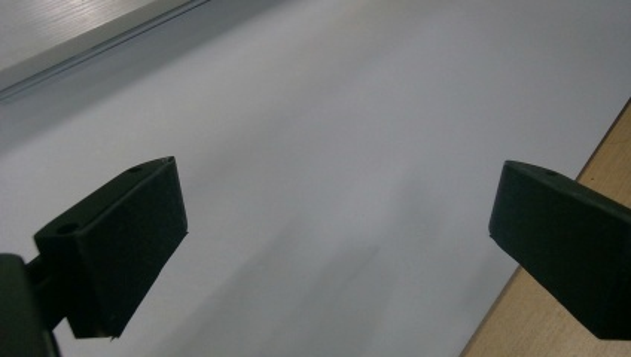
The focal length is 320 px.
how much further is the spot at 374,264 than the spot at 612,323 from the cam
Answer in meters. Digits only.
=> 0.067
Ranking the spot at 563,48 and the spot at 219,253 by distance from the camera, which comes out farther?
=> spot at 563,48
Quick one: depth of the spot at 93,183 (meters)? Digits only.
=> 0.151
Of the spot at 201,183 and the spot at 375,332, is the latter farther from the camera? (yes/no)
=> No.
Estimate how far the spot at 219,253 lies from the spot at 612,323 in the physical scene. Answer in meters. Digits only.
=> 0.119
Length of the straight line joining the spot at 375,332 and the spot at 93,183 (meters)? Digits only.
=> 0.141
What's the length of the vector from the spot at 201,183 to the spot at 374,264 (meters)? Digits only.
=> 0.086
